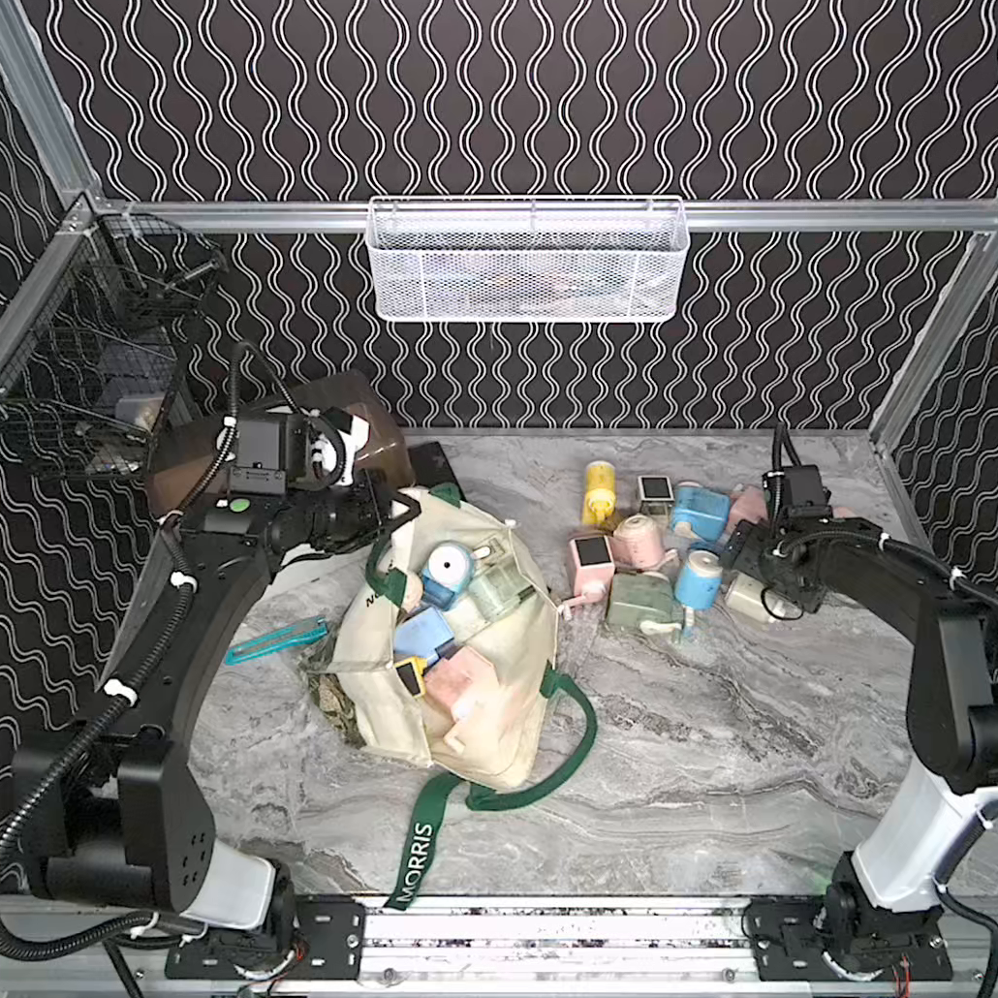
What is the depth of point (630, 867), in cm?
80.8
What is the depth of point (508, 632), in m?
0.99
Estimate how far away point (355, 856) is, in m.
0.82
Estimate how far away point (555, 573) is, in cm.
105.4
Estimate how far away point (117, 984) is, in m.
0.70
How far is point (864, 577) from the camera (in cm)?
64.5
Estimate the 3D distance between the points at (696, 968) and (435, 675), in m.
0.42
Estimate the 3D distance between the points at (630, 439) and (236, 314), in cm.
65.9
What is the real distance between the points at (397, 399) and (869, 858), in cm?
91.5
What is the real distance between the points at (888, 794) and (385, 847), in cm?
59.4
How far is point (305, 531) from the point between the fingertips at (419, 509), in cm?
16.3
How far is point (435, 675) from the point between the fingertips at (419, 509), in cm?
22.4
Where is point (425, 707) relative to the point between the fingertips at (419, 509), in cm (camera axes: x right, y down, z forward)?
-0.1, 24.6, 8.0
